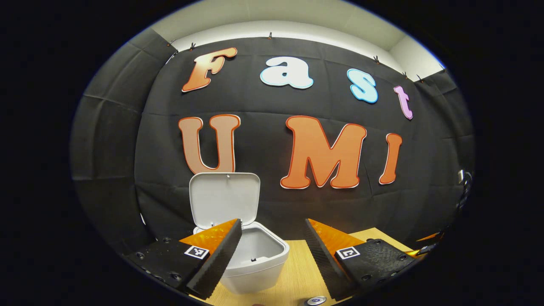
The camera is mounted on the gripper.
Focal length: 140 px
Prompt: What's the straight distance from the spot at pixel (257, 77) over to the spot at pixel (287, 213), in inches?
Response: around 27.5 in

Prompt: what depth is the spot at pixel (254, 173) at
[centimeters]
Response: around 52.2 cm

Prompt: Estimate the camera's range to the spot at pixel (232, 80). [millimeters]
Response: around 512 mm

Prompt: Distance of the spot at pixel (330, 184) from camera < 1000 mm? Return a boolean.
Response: true

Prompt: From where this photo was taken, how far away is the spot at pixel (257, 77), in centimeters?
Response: around 51.3 cm

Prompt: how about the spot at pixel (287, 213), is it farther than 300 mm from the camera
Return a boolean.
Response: true

